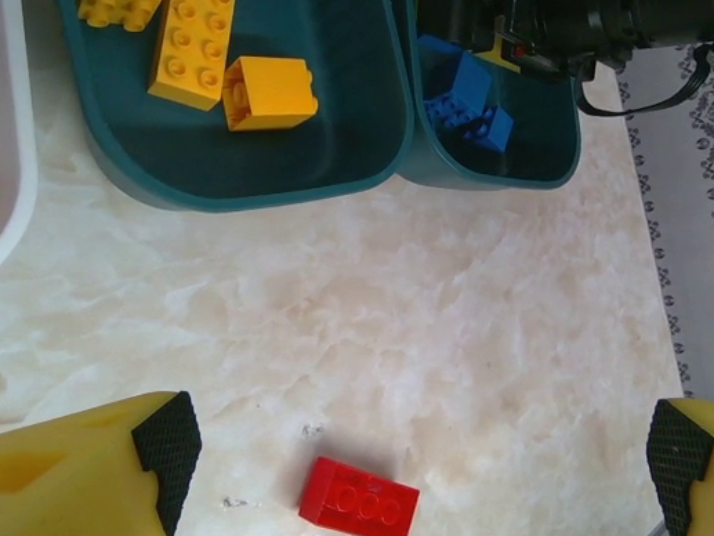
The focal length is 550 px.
Operator: Making a two-panel strip of the red lego at (352,502) and the blue block at (488,133) arranged as they are in the photo, which panel goes on the right, the blue block at (488,133) or the red lego at (352,502)?
Robot: the blue block
Operator: Would a hand coming straight in from the left edge of the frame pass the orange-yellow cube at (267,91)'s horizontal position before reaching the blue block at (488,133)'s?
Robot: yes
